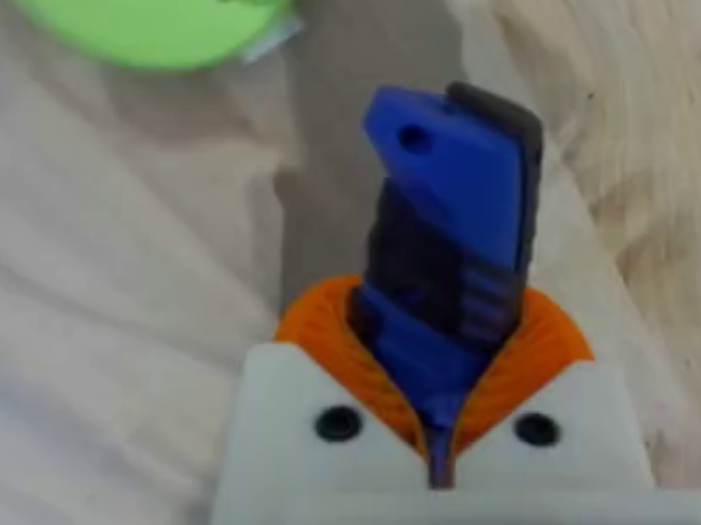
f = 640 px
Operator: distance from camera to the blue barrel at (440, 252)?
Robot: about 165 millimeters
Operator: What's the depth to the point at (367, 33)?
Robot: about 220 millimeters
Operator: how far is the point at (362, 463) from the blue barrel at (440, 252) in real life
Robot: about 60 millimeters
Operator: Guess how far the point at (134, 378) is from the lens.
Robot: about 285 millimeters
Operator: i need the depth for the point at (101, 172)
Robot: about 235 millimeters
